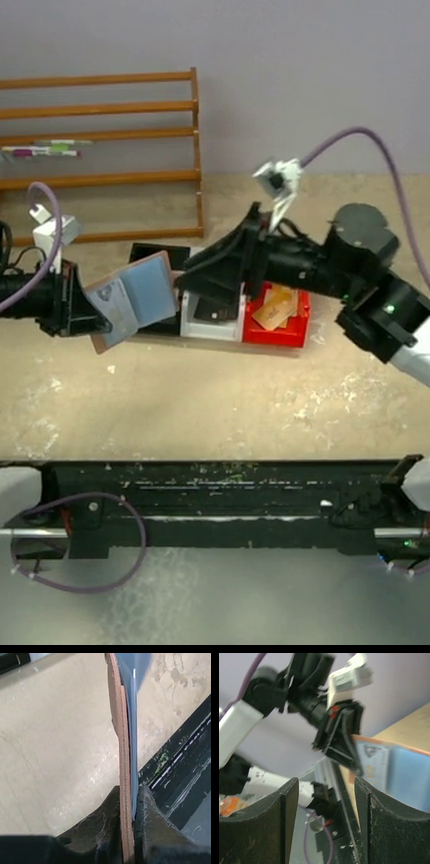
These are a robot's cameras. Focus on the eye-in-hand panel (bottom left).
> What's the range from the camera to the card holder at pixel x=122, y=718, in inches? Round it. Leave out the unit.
3
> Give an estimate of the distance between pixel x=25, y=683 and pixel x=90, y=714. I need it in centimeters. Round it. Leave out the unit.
10
